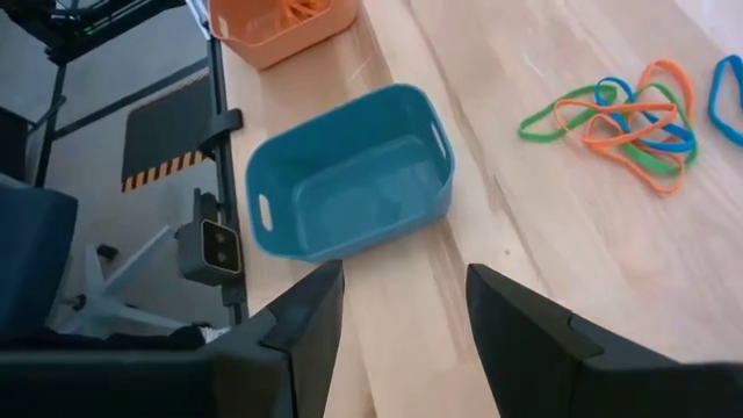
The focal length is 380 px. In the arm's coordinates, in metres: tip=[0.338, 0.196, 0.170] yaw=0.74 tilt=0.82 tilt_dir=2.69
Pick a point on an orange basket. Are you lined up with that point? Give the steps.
Orange basket: pixel (264, 23)
Going straight down, the gripper lands at: (481, 327)
Gap right in the image ≈ -0.215 m
Gap up in the image ≈ 0.355 m
Image right, in the arm's axes = (cos(yaw), sin(yaw)) = (cos(0.74), sin(0.74)) = (0.738, 0.674)
Image up, in the arm's axes = (-sin(yaw), cos(yaw)) = (-0.674, 0.738)
Move = gap right × image right + gap up × image up = -0.215 × (0.738, 0.674) + 0.355 × (-0.674, 0.738) = (-0.398, 0.117) m
Goal = tip + move = (0.338, 0.196) + (-0.398, 0.117) = (-0.060, 0.313) m
Length of the move = √((-0.398)² + 0.117²) = 0.415 m
Lined up (within 0.02 m)? 0.415 ≥ 0.02, so no
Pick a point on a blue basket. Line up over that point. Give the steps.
Blue basket: pixel (350, 175)
Going straight down, the gripper lands at: (481, 327)
Gap right in the image ≈ -0.100 m
Gap up in the image ≈ 0.132 m
Image right, in the arm's axes = (cos(yaw), sin(yaw)) = (cos(0.74), sin(0.74)) = (0.738, 0.674)
Image up, in the arm's axes = (-sin(yaw), cos(yaw)) = (-0.674, 0.738)
Move = gap right × image right + gap up × image up = -0.100 × (0.738, 0.674) + 0.132 × (-0.674, 0.738) = (-0.163, 0.030) m
Goal = tip + move = (0.338, 0.196) + (-0.163, 0.030) = (0.175, 0.226) m
Length of the move = √((-0.163)² + 0.030²) = 0.166 m
Lined up already (within 0.02 m)? 0.166 ≥ 0.02, so no
